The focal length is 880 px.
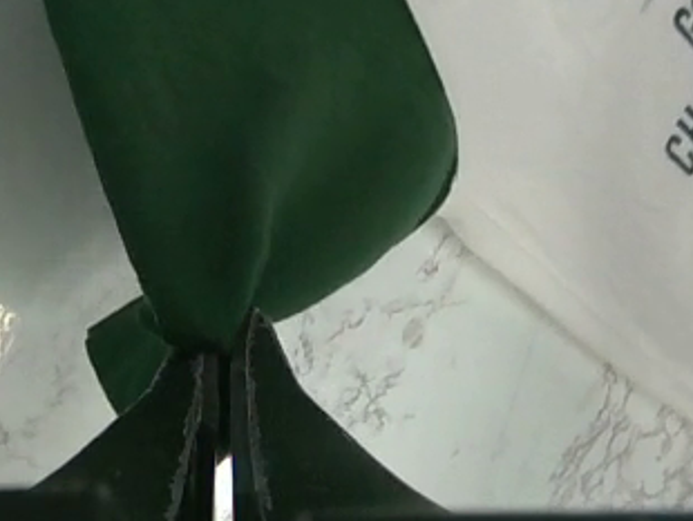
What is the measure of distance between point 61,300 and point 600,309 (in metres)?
0.30

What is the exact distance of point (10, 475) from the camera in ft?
0.96

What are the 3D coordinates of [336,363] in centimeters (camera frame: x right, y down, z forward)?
(-0.5, 4.4, 37.8)

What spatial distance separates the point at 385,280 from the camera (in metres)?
0.39

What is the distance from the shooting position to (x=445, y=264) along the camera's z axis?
411mm

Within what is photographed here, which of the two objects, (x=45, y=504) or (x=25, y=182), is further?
(x=25, y=182)

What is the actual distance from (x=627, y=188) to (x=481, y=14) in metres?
0.14

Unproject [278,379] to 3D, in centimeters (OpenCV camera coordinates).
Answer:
(-0.9, 1.5, 11.1)

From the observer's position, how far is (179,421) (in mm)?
95

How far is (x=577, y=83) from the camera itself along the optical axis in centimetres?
45.4

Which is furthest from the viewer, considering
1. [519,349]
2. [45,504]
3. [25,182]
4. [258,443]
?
[519,349]

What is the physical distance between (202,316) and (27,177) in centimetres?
17.5

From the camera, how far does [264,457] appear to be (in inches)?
3.39

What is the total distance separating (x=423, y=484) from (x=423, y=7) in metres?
0.22

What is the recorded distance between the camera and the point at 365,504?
7.5 centimetres

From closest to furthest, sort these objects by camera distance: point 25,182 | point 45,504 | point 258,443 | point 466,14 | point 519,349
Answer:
point 45,504 < point 258,443 < point 25,182 < point 466,14 < point 519,349

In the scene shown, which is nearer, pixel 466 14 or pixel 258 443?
pixel 258 443

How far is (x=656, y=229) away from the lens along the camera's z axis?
0.51 m

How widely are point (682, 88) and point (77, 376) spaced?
1.234 ft

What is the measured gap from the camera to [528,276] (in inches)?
17.63

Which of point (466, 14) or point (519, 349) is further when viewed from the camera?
point (519, 349)

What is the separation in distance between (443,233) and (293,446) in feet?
1.07

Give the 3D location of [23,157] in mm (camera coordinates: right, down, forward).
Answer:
(-108, -34, 283)
